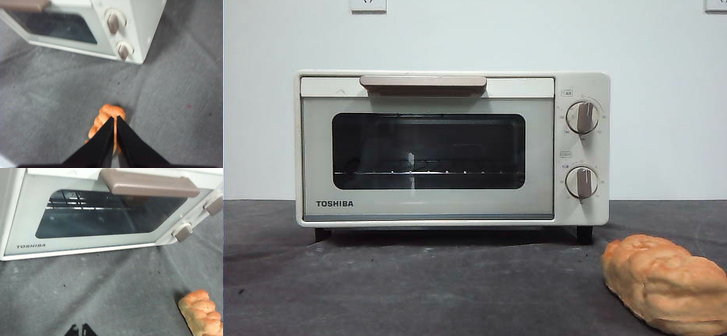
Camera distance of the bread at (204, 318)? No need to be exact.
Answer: about 41cm
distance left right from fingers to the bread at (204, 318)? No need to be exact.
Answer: right by 21cm
